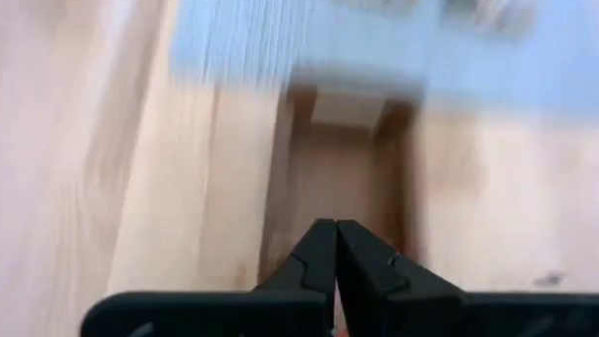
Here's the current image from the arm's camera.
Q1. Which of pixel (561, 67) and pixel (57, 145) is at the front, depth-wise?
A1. Pixel (57, 145)

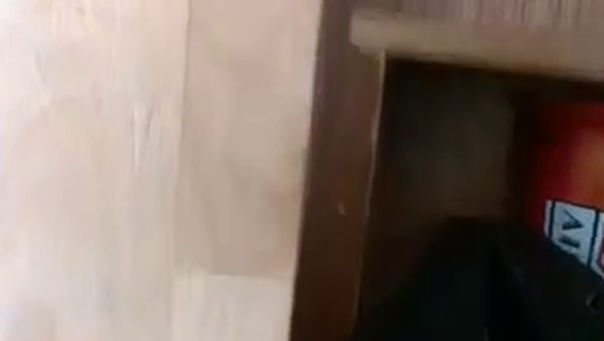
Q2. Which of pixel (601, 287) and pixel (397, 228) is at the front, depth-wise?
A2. Pixel (601, 287)

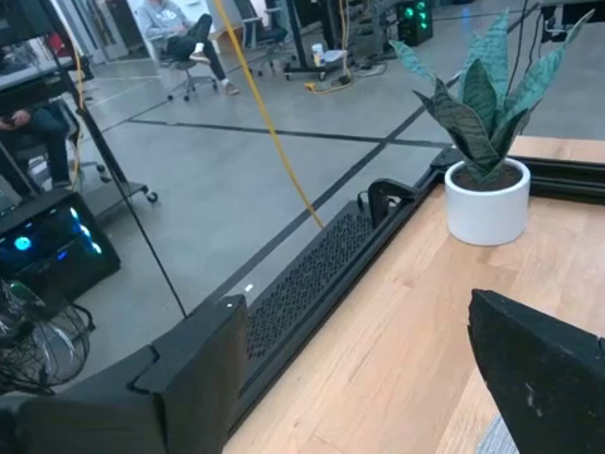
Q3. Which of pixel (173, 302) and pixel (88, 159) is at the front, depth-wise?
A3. Pixel (173, 302)

